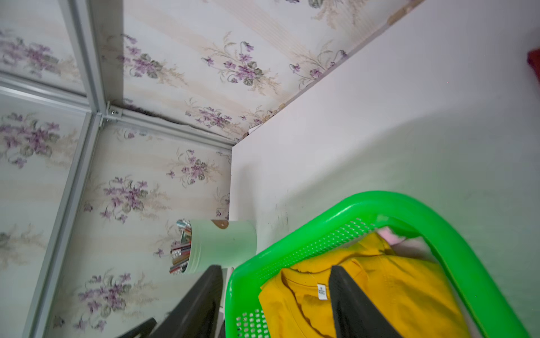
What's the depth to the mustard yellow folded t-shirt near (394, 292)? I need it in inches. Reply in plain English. I'd estimate 7.5 inches.
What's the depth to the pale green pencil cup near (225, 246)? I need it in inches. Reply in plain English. I'd estimate 16.7 inches.
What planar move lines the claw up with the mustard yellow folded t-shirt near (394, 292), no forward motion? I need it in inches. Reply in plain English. Needs 4.8 inches right and 4.0 inches down to point at the mustard yellow folded t-shirt near (394, 292).
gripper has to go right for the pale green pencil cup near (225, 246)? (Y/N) N
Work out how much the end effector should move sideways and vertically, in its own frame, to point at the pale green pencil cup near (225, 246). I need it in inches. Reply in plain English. The alignment correction needed for the pale green pencil cup near (225, 246) in the tool frame is 4.1 inches left and 9.7 inches down.
